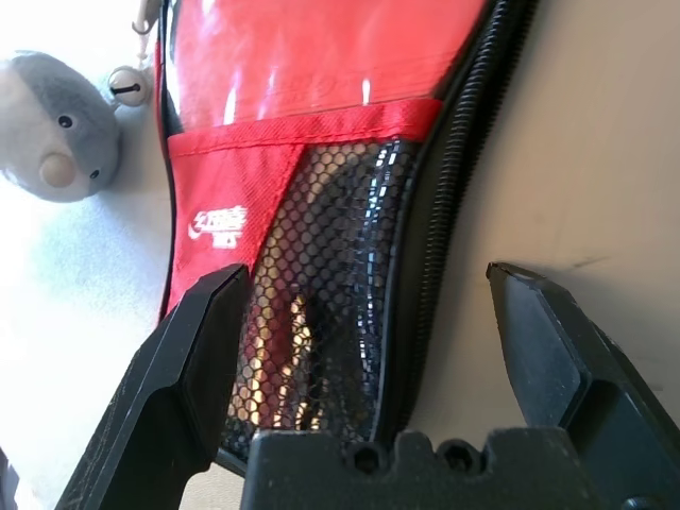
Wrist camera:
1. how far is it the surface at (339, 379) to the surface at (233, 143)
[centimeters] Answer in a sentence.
The straight-line distance between the surface at (339, 379) and the surface at (233, 143) is 9.6cm.
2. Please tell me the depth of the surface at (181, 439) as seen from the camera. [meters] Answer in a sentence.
Relative to the camera, the surface at (181, 439) sits at a depth of 0.081m.
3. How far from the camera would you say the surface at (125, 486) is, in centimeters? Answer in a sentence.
The range from the camera to the surface at (125, 486) is 6.4cm.
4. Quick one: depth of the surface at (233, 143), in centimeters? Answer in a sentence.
From the lens, the surface at (233, 143) is about 16.0cm away.
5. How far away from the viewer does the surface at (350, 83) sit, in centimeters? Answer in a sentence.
The estimated depth of the surface at (350, 83) from the camera is 13.4cm.
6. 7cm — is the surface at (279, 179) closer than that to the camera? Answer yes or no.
No
